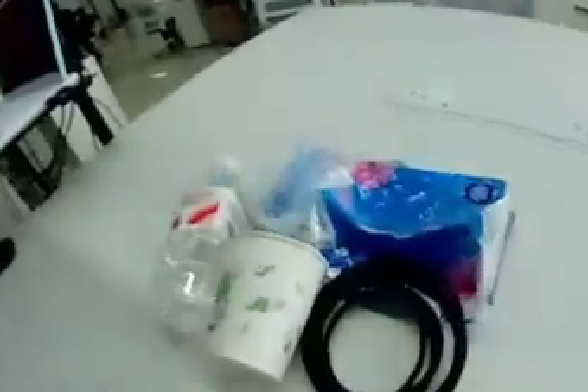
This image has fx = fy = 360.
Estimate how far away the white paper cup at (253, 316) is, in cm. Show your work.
Physical size ≈ 8.2 cm
Edges: (236, 363), (285, 237)
Size in the image = √((285 − 236)² + (363 − 237)²) = 135 px
Depth = focal length × physical size / size in the image = 360 × 8.2 / 135 = 21.9 cm
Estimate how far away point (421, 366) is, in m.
0.192
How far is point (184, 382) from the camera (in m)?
0.251
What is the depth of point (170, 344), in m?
0.278
